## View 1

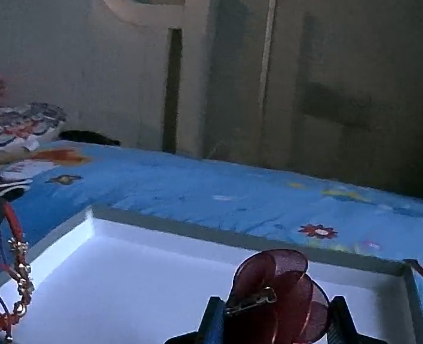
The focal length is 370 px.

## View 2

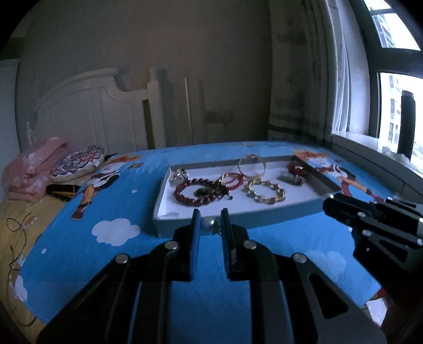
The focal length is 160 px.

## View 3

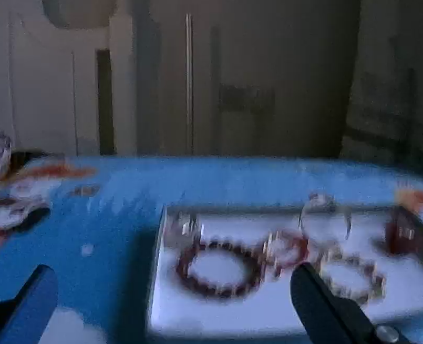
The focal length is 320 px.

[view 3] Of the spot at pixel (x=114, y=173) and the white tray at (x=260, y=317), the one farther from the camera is the spot at pixel (x=114, y=173).
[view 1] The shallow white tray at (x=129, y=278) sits 285mm from the camera.
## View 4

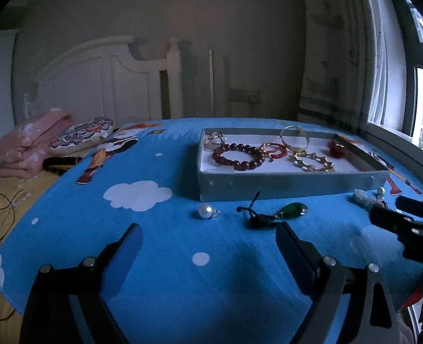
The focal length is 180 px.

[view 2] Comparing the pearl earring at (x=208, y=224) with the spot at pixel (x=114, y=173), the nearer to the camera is the pearl earring at (x=208, y=224).
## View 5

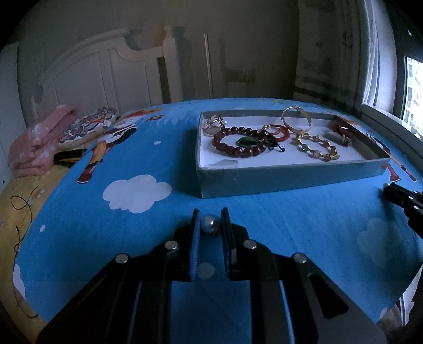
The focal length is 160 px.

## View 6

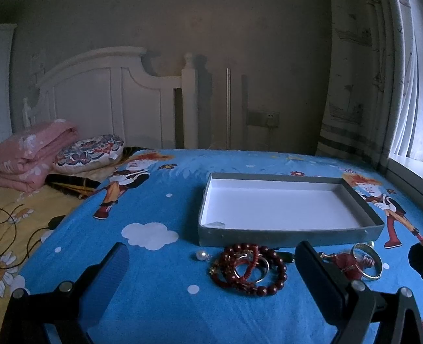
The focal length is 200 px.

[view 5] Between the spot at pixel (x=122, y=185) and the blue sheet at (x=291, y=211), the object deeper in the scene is the spot at pixel (x=122, y=185).
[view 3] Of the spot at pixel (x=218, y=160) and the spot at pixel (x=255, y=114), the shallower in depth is the spot at pixel (x=218, y=160).
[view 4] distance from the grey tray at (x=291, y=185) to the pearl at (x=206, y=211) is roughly 92mm
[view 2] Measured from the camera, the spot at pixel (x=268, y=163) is 354mm away.
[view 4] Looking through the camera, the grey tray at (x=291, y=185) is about 173mm away.
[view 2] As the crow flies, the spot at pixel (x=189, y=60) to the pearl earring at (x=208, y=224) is 1045mm.
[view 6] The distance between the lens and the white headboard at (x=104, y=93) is 1030mm.
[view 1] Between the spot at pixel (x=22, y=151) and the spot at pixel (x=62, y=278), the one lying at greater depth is the spot at pixel (x=22, y=151).
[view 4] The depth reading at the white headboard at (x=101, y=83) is 855mm.
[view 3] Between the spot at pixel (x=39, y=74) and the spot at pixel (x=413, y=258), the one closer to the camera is the spot at pixel (x=413, y=258).
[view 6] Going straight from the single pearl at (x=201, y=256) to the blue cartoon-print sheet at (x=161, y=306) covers 80mm.
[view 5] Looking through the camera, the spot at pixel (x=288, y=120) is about 274mm away.
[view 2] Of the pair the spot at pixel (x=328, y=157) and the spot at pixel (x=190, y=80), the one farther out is the spot at pixel (x=190, y=80).
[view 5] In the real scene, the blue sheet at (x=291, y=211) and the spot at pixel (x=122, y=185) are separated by 185mm, point to point.
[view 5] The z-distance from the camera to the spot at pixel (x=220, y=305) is 77mm.
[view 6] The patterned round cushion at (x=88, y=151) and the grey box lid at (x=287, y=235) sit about 831mm from each other.
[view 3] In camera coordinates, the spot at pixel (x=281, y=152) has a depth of 1084mm.
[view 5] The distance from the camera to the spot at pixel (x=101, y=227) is 128mm.
